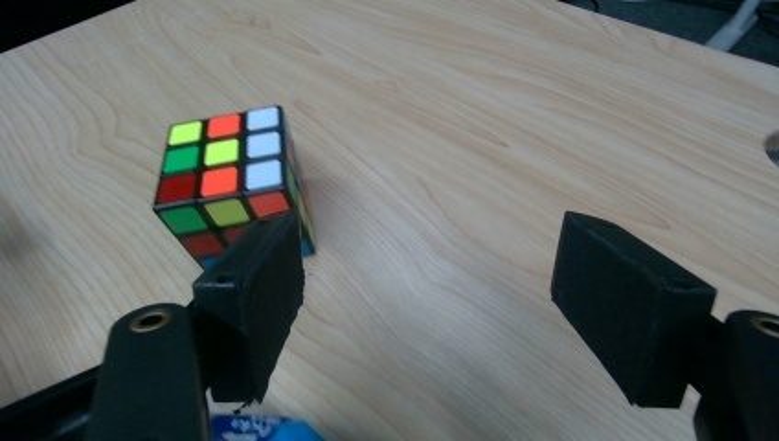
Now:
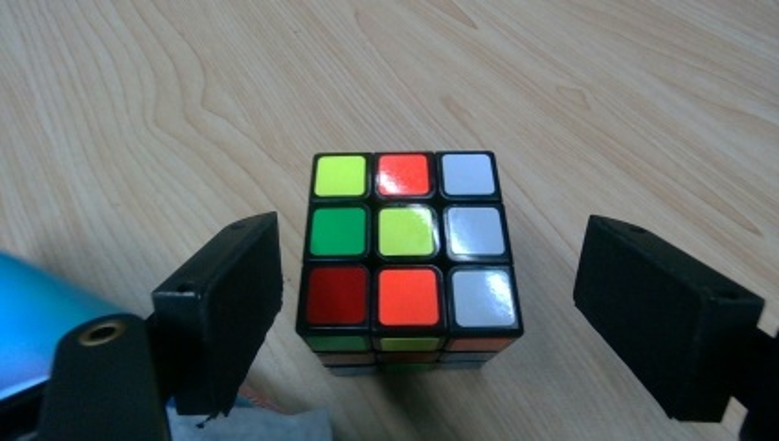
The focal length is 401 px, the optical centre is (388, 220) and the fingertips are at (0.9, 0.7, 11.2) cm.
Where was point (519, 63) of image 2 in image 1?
[350, 71]
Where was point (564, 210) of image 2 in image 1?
[377, 155]
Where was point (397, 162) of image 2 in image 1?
[221, 120]
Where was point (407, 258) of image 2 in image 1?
[221, 164]
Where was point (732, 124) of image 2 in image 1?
[496, 85]
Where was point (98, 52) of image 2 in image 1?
[31, 114]
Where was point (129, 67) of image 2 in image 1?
[57, 120]
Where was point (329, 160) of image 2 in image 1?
[179, 127]
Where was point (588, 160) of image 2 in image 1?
[396, 122]
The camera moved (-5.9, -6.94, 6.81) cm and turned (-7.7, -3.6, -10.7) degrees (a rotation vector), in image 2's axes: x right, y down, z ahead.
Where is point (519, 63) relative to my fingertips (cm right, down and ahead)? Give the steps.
Same point in image 1: (350, 71)
Lens distortion: small
Corrected for the turn = (350, 71) rotated by (7.7, 3.6, 10.7) degrees = (409, 4)
Shift in x = 409 − 519 = -110 px
Pixels from centre = 409 − 388 = 21 px
Depth = (focal length × move right − pixels from centre × move ahead) / shift = (401 × (-5.9) − 21 × 6.81) / (-110) = (-2365.9 − 143.01) / (-110) = -2508.91 / (-110) = 22.8 cm
Right of the camera = (x − centre x) × depth / focal length = (519 − 388) × 22.8 / 401 = 7.4 cm
Down from the camera = (y − centre y) × depth / focal length = (63 − 220) × 22.8 / 401 = -8.9 cm
Offset = (right, down, depth) − fingertips = (7.4, -8.9, 22.8) − (0.9, 0.7, 11.2) = (6.5, -9.6, 11.6) cm
Would the fingertips close on that exact spot? no
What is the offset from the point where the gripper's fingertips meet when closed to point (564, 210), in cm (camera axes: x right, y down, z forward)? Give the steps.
Same point in image 1: (377, 155)
Lens distortion: small
Corrected for the turn = (377, 155) rotated by (7.7, 3.6, 10.7) degrees = (420, 100)
Shift in x = 420 − 564 = -144 px
Pixels from centre = 420 − 388 = 32 px
Depth = (focal length × move right − pixels from centre × move ahead) / shift = (401 × (-5.9) − 32 × 6.81) / (-144) = (-2365.9 − 217.92) / (-144) = -2583.82 / (-144) = 17.9 cm
Right of the camera = (x − centre x) × depth / focal length = (564 − 388) × 17.9 / 401 = 7.9 cm
Down from the camera = (y − centre y) × depth / focal length = (210 − 220) × 17.9 / 401 = -0.4 cm
Offset = (right, down, depth) − fingertips = (7.9, -0.4, 17.9) − (0.9, 0.7, 11.2) = (7.0, -1.1, 6.7) cm
Would the fingertips close on that exact spot? no
